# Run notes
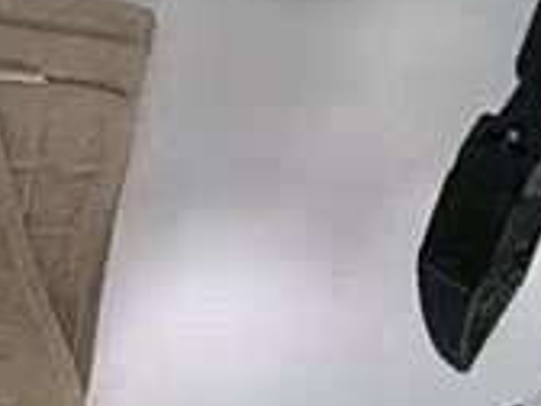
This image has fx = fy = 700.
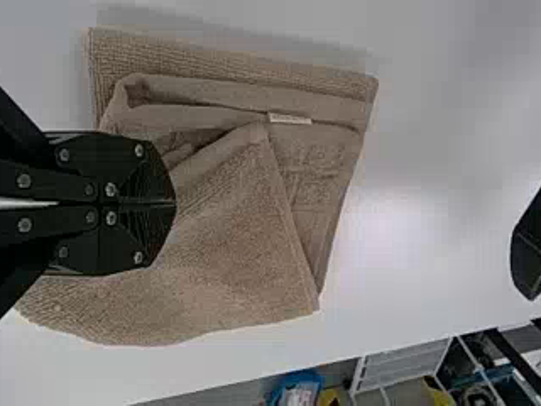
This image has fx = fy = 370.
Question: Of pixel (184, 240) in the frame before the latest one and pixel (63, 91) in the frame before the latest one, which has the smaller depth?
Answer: Pixel (63, 91) in the frame before the latest one sits closer.

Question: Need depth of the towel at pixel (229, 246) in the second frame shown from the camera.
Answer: I'd estimate 280 mm.

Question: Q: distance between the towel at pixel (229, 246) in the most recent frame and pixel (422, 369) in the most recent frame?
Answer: Estimated: 2164 mm.

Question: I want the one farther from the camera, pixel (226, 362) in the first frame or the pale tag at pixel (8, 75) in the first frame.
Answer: I'd go with pixel (226, 362) in the first frame.

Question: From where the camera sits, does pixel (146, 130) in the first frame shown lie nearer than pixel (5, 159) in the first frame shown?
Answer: No

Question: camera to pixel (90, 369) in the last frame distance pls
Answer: The depth is 353 mm.

